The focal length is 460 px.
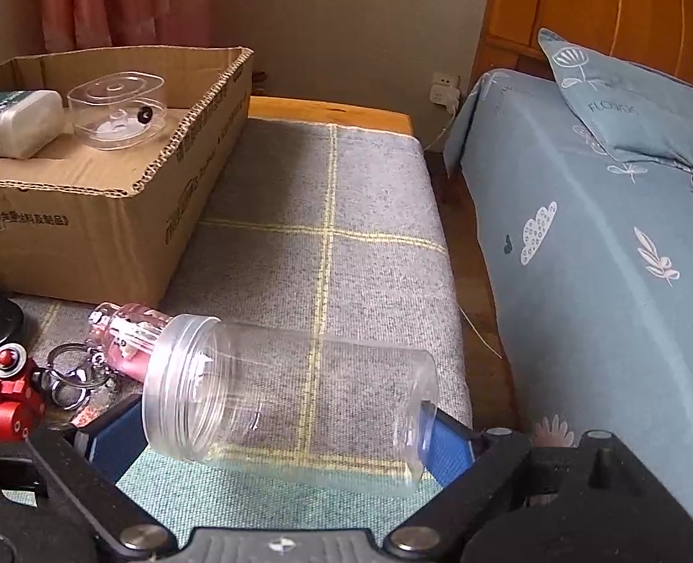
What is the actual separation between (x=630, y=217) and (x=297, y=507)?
0.681 meters

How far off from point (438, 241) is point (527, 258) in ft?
1.794

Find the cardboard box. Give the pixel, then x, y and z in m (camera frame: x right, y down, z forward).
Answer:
[50, 220], at (-0.135, -0.030, 0.179)

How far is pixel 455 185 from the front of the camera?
47.92 inches

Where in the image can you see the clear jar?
(297,399)

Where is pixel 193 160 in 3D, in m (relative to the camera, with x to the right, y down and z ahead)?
(-0.085, -0.070, 0.245)

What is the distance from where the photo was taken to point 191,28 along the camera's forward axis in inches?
34.37

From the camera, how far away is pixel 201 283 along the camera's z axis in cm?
25.0

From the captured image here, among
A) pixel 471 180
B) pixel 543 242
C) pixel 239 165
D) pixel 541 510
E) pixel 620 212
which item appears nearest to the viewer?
pixel 541 510

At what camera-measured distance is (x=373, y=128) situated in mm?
422

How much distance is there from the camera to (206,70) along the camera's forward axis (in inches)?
14.41

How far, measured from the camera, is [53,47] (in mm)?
555

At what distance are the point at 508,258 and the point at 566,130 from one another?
0.298m

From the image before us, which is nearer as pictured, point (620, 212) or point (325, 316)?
point (325, 316)

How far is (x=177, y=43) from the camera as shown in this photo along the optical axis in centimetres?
85.0

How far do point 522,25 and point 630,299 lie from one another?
841 mm

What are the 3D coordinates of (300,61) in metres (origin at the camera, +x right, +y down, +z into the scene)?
(-0.120, -0.652, 1.250)

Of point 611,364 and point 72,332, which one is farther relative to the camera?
point 611,364

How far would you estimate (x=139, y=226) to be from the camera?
0.188m
